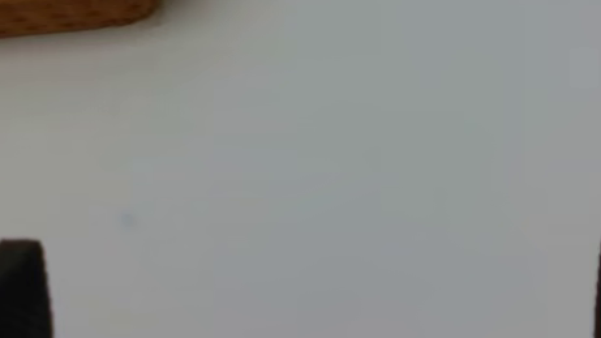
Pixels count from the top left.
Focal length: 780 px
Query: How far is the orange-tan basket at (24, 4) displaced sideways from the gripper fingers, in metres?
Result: 0.178 m left
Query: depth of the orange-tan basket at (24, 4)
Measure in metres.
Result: approx. 0.511 m
